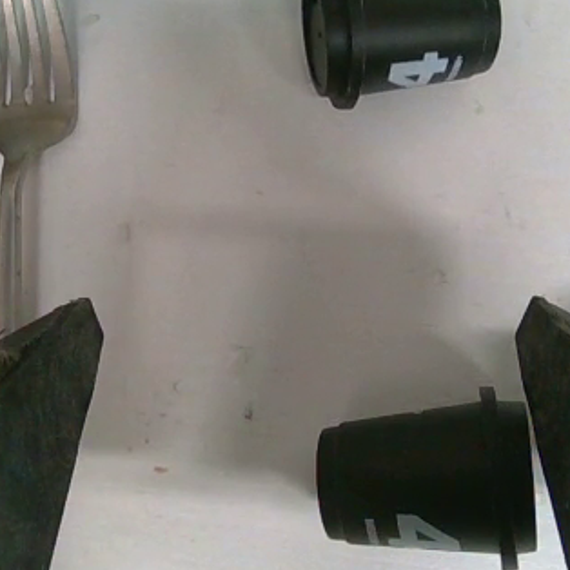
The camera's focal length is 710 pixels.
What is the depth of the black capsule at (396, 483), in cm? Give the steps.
Real size ≈ 4.3 cm
Edges: (316, 488), (532, 477)
Size in the image = sqrt((532 - 316)^2 + (488 - 477)^2) = 216 px
Distance from the camera = focal length * real size / size in the image = 710 * 4.3 / 216 = 14.1 cm
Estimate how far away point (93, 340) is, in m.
0.145
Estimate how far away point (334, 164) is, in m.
0.184
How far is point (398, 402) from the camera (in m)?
0.170
